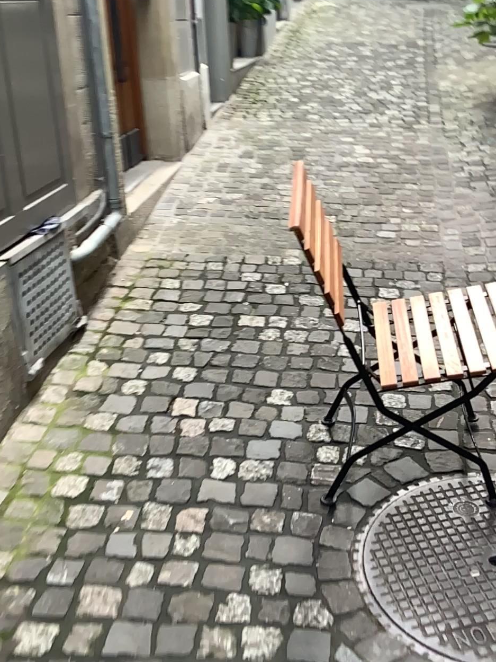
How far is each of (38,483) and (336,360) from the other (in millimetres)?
1116

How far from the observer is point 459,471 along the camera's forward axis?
2395 mm

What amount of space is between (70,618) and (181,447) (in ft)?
2.30

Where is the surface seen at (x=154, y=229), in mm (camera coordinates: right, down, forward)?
(-460, -499, 4173)

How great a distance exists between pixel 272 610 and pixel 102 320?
161cm

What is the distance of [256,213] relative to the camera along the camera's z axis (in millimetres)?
4330

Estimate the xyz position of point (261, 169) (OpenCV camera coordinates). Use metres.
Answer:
(0.08, -0.93, 4.88)

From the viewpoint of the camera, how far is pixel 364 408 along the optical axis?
2663 millimetres

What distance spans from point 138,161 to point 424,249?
1.95 meters

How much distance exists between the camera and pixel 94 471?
96.7 inches

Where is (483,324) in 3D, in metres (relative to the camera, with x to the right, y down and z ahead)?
(0.63, -0.02, 2.22)

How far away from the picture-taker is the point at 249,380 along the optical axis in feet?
9.45

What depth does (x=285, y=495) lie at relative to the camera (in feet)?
7.72

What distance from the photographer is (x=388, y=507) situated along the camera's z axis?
7.53ft

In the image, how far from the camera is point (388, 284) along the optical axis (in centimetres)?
362

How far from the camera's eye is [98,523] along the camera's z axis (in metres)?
2.26
